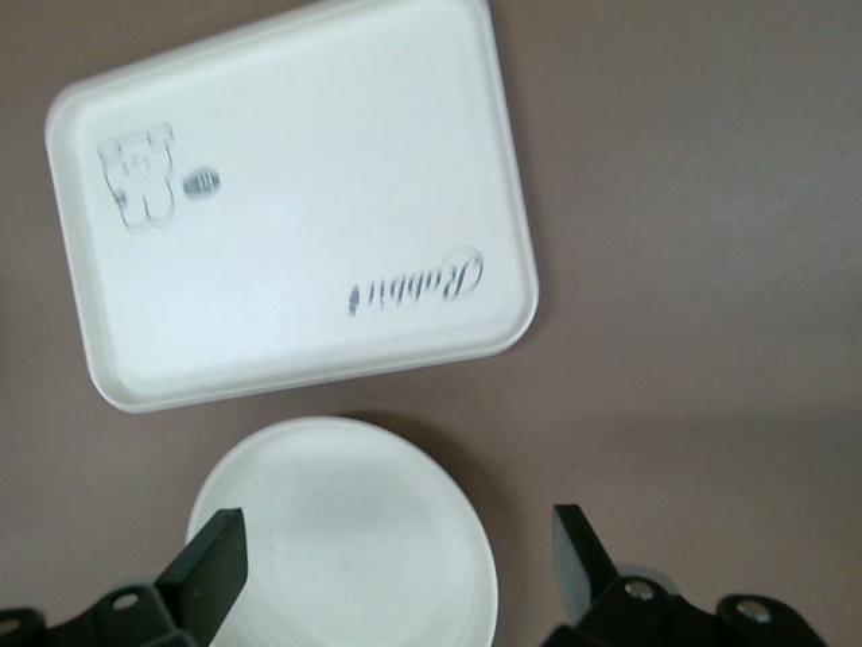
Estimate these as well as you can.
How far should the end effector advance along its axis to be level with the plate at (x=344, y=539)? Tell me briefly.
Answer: Something like 0.157 m.
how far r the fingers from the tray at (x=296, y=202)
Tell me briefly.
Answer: 0.226 m away.
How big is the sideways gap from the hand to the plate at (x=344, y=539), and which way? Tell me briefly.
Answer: Best guess: 0.045 m left.
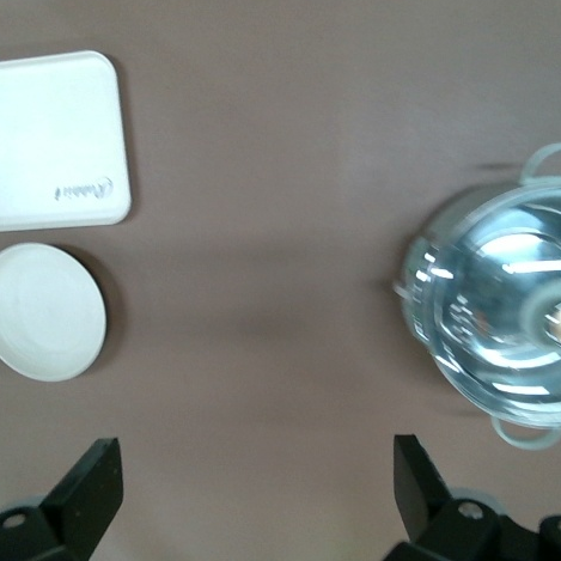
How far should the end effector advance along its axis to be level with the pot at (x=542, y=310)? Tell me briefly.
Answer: Something like 0.241 m.
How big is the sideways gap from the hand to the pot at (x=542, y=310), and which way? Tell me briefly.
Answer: Best guess: 0.236 m right.
